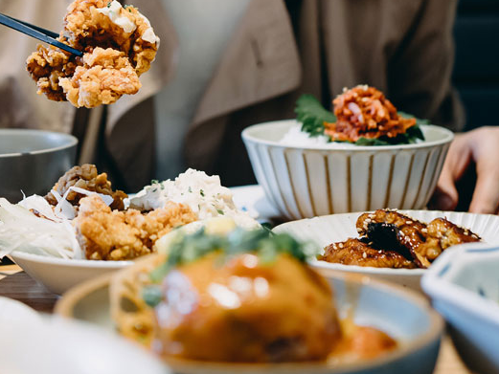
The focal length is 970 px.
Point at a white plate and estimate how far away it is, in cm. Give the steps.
Position in the image: (95, 268)
Endpoints: (34, 277), (265, 199)
Span in pixels = √((265 − 34)² + (277 − 199)²) = 244 px
True span ≈ 13.0 cm
Distance from the camera = focal length × true span ÷ span in pixels = 970 × 13.0 ÷ 244 = 51.7 cm
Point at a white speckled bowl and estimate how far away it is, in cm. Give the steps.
Position in the image: (343, 171)
Endpoints: (253, 169), (439, 173)
Span in pixels = √((439 − 253)² + (173 − 169)²) = 186 px
True span ≈ 12.3 cm
Distance from the camera = focal length × true span ÷ span in pixels = 970 × 12.3 ÷ 186 = 64.1 cm
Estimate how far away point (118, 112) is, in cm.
90.0
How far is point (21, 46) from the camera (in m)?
0.922
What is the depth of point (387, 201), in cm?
64.7
